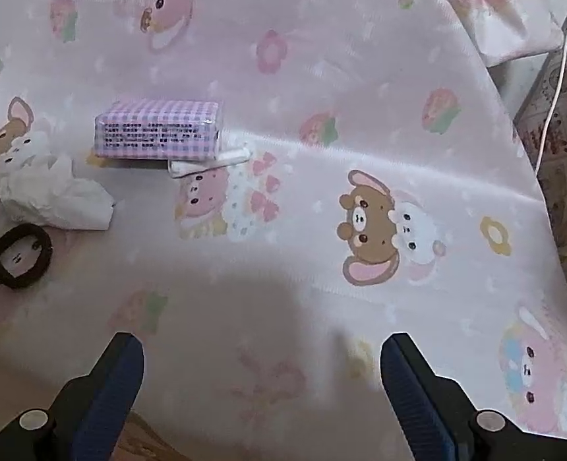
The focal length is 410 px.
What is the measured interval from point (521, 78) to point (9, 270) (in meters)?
0.503

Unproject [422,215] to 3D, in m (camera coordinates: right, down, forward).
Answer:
(0.089, -0.010, 0.248)

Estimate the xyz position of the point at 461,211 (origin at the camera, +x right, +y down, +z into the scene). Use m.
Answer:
(0.122, -0.013, 0.259)

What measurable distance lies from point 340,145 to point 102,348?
19.8 cm

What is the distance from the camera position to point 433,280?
0.208 meters

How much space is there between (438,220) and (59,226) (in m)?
0.224

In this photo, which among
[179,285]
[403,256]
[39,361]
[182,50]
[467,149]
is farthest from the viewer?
[467,149]

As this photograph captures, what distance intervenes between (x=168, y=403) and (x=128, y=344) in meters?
0.054

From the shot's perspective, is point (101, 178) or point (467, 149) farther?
point (467, 149)

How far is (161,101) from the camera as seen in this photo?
0.789ft

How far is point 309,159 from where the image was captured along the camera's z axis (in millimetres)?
270

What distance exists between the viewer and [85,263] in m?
0.180

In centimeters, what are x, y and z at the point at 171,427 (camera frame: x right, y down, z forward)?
(-4.1, 7.3, 13.4)

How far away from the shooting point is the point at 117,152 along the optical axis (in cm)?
21.7

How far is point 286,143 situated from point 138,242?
127 mm

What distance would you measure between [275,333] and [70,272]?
0.333 feet

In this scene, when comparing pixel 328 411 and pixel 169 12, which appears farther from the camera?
pixel 169 12

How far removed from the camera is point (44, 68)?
0.806ft

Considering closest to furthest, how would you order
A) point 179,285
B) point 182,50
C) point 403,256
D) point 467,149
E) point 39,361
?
point 39,361, point 179,285, point 403,256, point 182,50, point 467,149

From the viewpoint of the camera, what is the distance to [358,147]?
271mm

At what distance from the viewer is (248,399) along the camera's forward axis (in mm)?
147

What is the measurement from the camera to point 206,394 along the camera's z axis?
0.146 meters

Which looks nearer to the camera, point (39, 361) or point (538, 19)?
point (39, 361)
